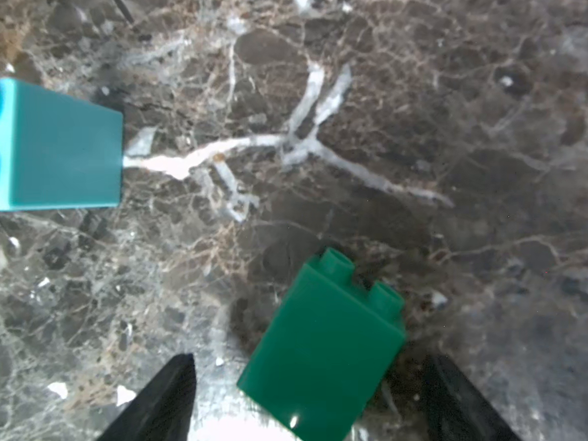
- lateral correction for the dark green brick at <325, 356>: right by 5 millimeters
